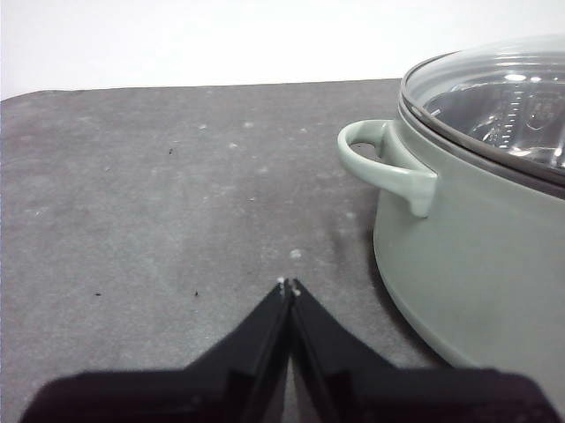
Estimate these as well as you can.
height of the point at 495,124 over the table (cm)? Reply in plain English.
Its height is 10 cm.
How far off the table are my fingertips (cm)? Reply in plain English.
The tips are 12 cm up.
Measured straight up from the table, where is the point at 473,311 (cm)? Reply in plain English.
It's 6 cm up.
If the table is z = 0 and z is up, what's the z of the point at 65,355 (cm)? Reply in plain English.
It's 0 cm up.
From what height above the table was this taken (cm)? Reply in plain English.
It's 21 cm up.
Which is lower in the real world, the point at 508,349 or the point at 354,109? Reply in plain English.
It's the point at 354,109.
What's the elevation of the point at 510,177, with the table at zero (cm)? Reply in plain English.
It's 14 cm up.
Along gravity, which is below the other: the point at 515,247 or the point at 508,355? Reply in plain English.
It's the point at 508,355.
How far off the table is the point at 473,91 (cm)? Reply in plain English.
Its height is 12 cm.
